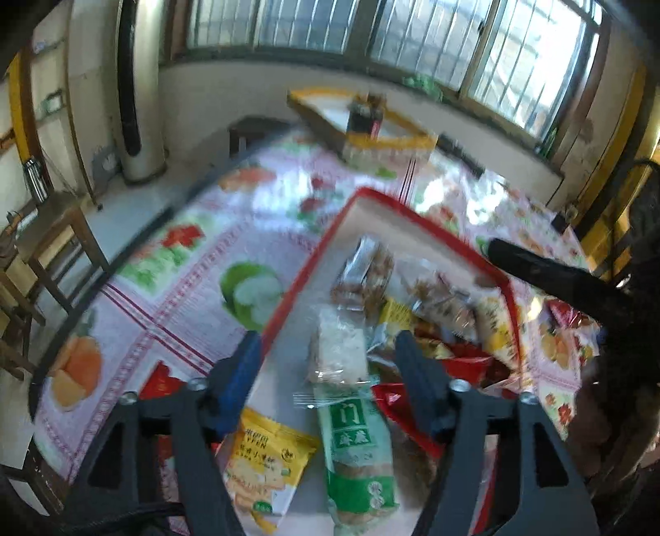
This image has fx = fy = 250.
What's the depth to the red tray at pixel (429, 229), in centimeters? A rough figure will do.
24 cm.
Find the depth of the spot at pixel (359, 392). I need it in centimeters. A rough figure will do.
The camera is 13 cm from the spot at pixel (359, 392).
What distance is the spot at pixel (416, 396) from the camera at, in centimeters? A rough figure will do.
The depth is 8 cm.
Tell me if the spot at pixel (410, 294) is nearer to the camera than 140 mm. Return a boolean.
false
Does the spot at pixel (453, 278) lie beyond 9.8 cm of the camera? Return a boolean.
true
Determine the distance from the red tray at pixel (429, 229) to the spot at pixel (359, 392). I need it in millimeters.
Looks like 176 mm.
